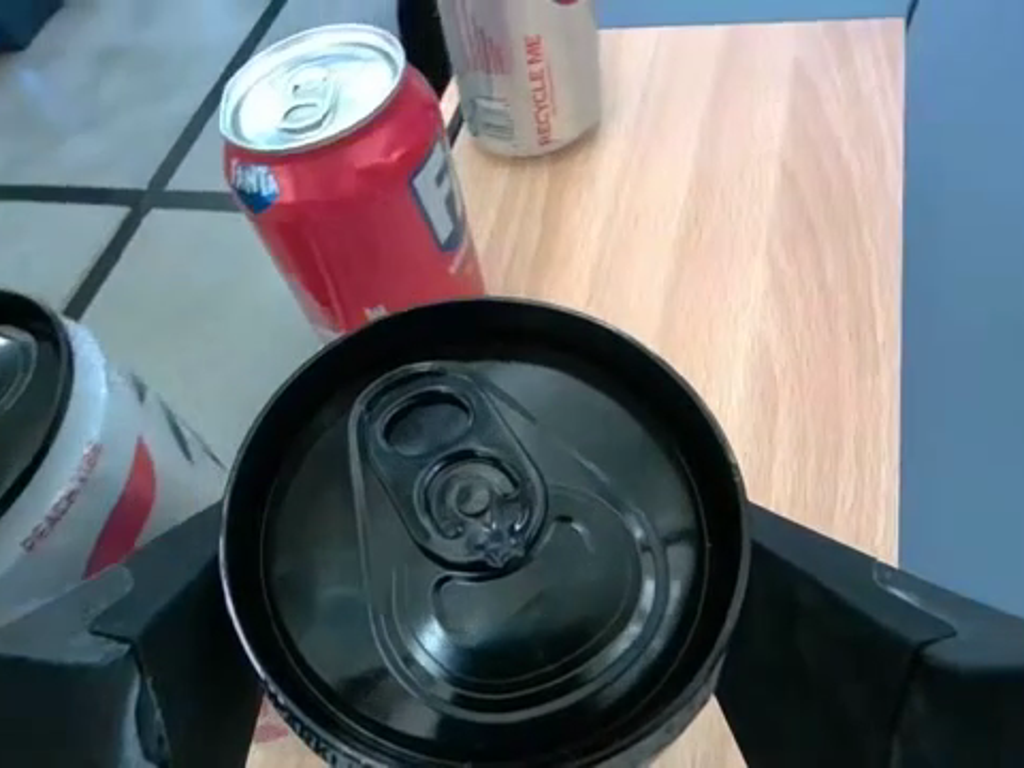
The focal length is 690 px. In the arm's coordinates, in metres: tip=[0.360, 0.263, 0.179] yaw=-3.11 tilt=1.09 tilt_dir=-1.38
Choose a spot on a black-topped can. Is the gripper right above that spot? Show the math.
Black-topped can: at (485, 532)
Where the gripper would land: (477, 511)
Offset right in the picture: about 0.005 m
Offset up in the picture: about -0.017 m
Picture right, in the arm's axes = (cos(yaw), sin(yaw)) = (cos(-3.11), sin(-3.11)) = (-1.000, -0.032)
Picture up, in the arm's axes = (-sin(yaw), cos(yaw)) = (0.032, -1.000)
Move = offset right * picture right + offset up * picture up = 0.005 * (-1.000, -0.032) + (-0.017) * (0.032, -1.000) = (-0.006, 0.017) m
Goal = tip + move = (0.360, 0.263) + (-0.006, 0.017) = (0.354, 0.280) m
Distance to move = sqrt((-0.006)^2 + 0.017^2) = 0.018 m
Lined up (within 0.02 m)? 0.018 < 0.02, so yes
